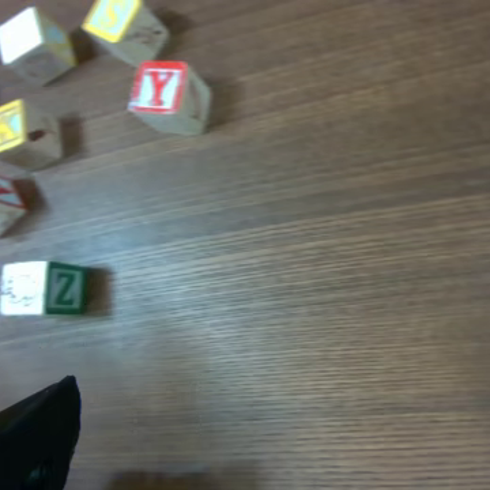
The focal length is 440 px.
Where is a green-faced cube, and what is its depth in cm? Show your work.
Location: (44, 286)
Edge pixels: (44, 262), (44, 313)
Size in the image = 313 - 262 = 51 px
True size: about 2.8 cm
Depth = focal length * true size / size in the image = 440 * 2.8 / 51 = 24.2 cm
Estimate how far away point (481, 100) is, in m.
0.221
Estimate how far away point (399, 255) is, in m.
0.220
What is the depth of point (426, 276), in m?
0.215
